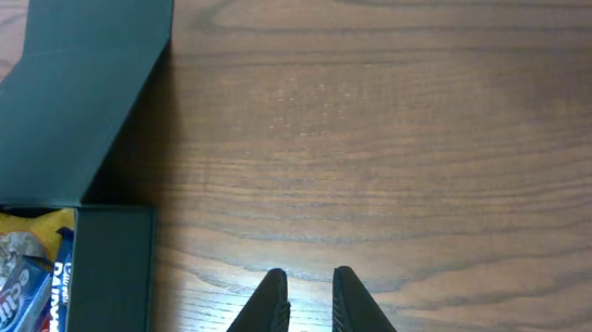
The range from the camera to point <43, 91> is 35.2 cm.
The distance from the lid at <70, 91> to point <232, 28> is 16.7 cm.
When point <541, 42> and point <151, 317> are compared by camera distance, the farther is point <151, 317>.
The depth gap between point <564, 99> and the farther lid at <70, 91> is 10.4 cm.
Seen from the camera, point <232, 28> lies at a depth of 32.5 cm.
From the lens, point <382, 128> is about 27.2 cm away.
